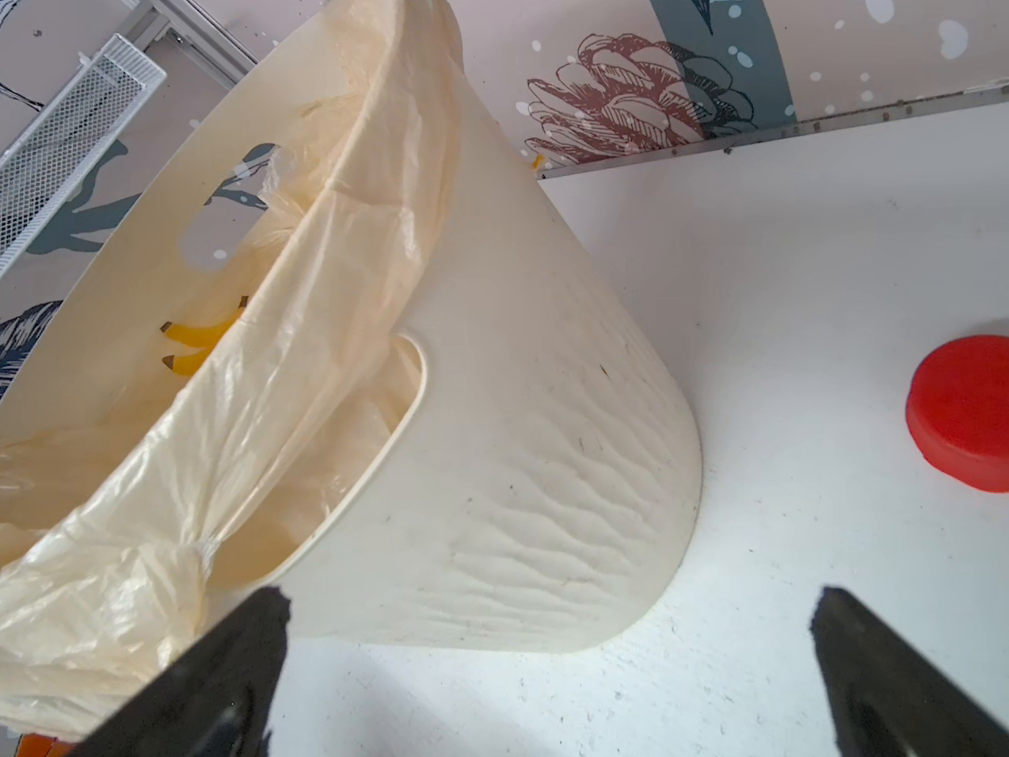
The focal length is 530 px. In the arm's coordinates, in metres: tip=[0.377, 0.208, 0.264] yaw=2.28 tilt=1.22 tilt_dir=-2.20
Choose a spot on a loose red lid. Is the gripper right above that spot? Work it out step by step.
Loose red lid: pixel (999, 413)
Spot straight below the gripper: (821, 726)
Gap right in the image ≈ 0.120 m
Gap up in the image ≈ 0.109 m
Image right, in the arm's axes = (cos(yaw), sin(yaw)) = (cos(2.28), sin(2.28)) = (-0.651, 0.759)
Image up, in the arm's axes = (-sin(yaw), cos(yaw)) = (-0.759, -0.651)
Move = gap right * image right + gap up * image up = 0.120 * (-0.651, 0.759) + 0.109 * (-0.759, -0.651) = (-0.161, 0.020) m
Target = tip + move = (0.377, 0.208) + (-0.161, 0.020) = (0.216, 0.228) m
Length of the move = sqrt((-0.161)^2 + 0.020^2) = 0.162 m
Lined up (within 0.02 m)? 0.162 >= 0.02, so no
